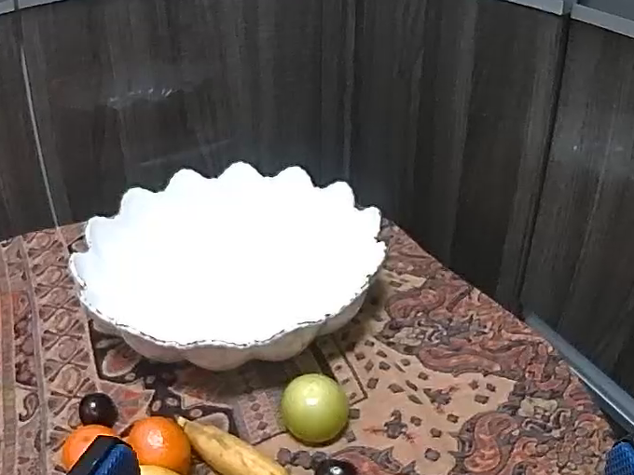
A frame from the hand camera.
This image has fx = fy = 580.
breadth of the green apple at (313, 406): 0.05 meters
farther from viewpoint the white scalloped bowl at (220, 272) vs the small banana at (225, 453): the white scalloped bowl
distance from the small banana at (225, 453) to the green apple at (313, 406): 0.07 meters
the green apple at (313, 406) distance from lens: 0.38 meters
